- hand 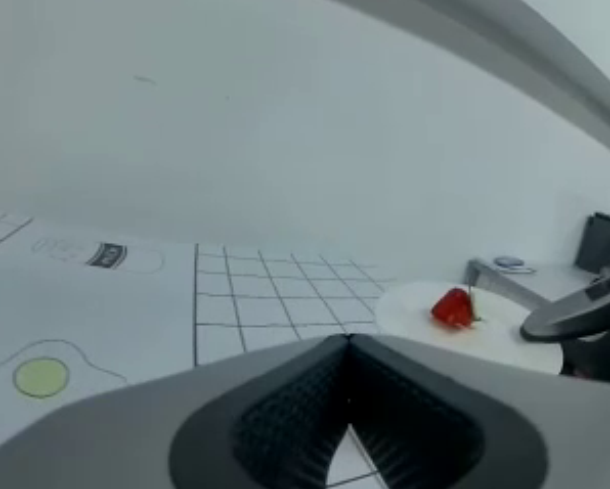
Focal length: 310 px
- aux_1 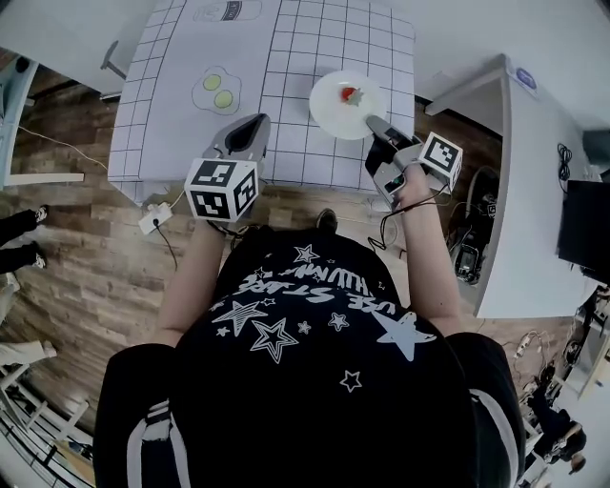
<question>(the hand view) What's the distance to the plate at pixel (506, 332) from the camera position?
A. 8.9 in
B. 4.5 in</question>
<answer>A. 8.9 in</answer>
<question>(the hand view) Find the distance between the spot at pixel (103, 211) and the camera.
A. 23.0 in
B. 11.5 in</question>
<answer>A. 23.0 in</answer>
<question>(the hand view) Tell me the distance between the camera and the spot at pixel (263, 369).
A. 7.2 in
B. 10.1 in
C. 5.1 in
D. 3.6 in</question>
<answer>D. 3.6 in</answer>
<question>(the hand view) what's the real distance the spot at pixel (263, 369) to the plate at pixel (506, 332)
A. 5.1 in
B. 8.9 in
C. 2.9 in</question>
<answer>B. 8.9 in</answer>
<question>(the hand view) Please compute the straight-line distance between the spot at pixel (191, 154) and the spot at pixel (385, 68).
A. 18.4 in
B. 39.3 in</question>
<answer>A. 18.4 in</answer>
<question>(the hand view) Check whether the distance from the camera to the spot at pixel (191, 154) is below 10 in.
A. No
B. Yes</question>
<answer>A. No</answer>
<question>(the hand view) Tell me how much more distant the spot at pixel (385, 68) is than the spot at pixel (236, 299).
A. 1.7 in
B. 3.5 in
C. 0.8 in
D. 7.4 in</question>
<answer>D. 7.4 in</answer>
